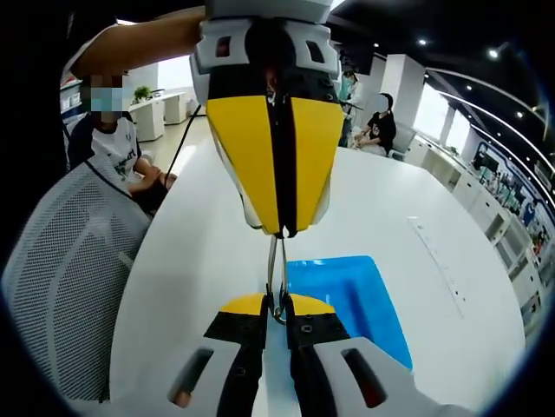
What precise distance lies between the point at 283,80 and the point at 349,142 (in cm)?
231.5

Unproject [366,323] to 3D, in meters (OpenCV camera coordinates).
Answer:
(0.112, 0.143, 0.185)

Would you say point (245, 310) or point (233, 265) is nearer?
point (245, 310)

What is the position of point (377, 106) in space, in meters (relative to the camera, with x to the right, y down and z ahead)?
(1.104, -1.189, 1.602)

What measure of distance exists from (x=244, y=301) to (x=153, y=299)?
17.6cm

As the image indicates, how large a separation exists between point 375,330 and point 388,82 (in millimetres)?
4557

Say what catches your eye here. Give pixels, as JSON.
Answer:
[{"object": "thin metal tweezers", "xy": [272, 271]}]

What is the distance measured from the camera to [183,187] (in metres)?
0.359

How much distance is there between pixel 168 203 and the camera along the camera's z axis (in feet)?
1.024

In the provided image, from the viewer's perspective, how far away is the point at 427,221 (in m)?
0.395

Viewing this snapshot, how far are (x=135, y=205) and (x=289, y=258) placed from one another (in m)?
0.278

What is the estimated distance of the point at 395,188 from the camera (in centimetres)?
51.1

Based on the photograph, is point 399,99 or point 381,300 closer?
point 381,300

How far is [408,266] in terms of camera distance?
0.891 ft

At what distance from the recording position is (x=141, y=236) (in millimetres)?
249

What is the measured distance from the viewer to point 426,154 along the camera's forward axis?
6.693 ft

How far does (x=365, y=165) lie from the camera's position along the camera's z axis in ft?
2.010

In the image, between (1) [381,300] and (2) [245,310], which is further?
(1) [381,300]
